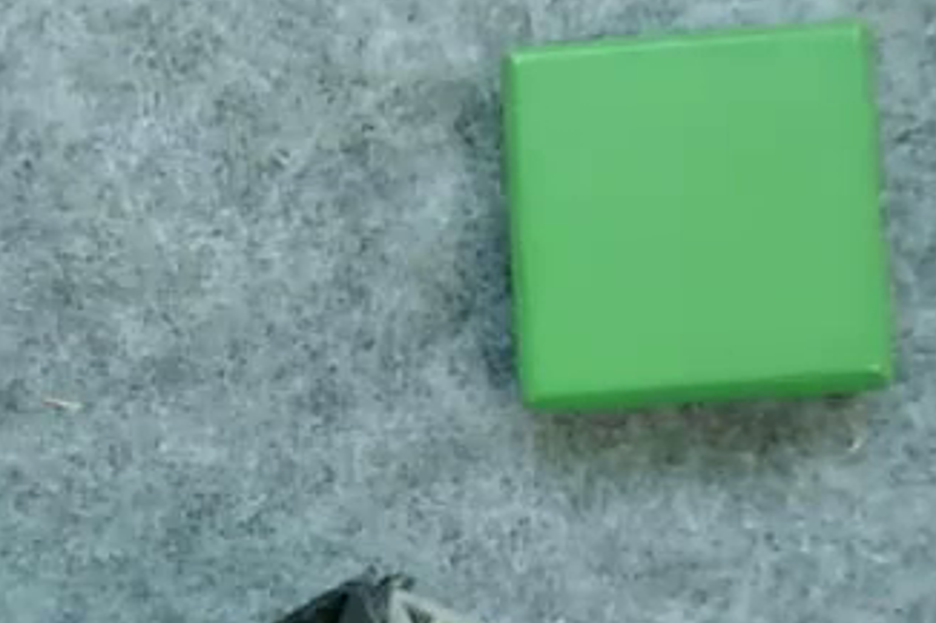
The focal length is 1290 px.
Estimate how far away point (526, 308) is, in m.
0.123
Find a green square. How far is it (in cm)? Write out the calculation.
Pixel: (699, 251)
Opposite edges: (512, 232), (881, 204)
Span in pixels = sqrt((881 - 512)**2 + (232 - 204)**2) = 370 px
True span ~ 3.4 cm
Depth = focal length * true span / span in pixels = 1290 * 3.4 / 370 = 11.9 cm
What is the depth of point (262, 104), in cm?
13.7
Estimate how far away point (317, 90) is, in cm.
13.6
